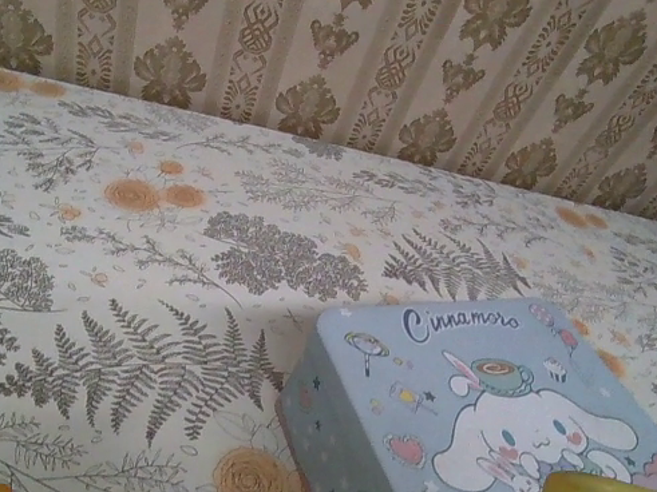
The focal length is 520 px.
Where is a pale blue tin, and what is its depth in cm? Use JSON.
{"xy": [477, 433], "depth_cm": 23.4}
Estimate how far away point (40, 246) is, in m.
0.336
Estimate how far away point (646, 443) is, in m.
0.263
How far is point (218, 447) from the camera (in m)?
0.276
